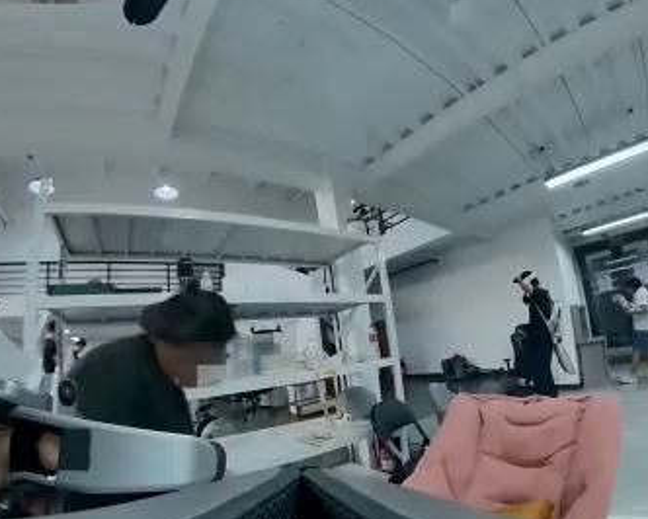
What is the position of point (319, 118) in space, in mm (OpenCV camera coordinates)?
(-30, -1140, 2335)

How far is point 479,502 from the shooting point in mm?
727

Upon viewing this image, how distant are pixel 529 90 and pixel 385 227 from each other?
3646 millimetres

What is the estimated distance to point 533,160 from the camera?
3036 mm

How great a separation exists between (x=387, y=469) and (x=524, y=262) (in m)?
4.061

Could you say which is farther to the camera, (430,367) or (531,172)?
(430,367)

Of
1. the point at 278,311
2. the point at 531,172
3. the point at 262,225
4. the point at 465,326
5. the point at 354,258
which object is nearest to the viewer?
the point at 262,225

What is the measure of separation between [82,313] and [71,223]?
0.438 metres

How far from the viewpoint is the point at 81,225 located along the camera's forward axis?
118.0 cm

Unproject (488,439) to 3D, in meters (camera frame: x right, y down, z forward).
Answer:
(0.616, 0.624, 0.867)

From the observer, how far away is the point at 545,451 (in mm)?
692

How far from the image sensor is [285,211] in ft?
13.756

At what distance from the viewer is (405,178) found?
10.951ft

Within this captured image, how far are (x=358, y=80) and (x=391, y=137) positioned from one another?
0.739 metres

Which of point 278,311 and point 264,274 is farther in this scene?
point 264,274

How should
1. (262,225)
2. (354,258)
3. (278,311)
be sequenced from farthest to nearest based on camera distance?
(354,258)
(278,311)
(262,225)

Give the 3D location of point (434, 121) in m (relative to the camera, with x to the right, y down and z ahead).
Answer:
(0.912, -1.166, 2.379)

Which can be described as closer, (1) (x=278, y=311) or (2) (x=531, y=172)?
(1) (x=278, y=311)

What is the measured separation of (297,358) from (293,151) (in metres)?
1.835

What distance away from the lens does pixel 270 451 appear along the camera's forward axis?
1307 mm

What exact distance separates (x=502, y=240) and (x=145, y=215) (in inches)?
202.83

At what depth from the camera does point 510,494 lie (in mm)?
682

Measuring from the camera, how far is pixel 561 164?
3077 millimetres
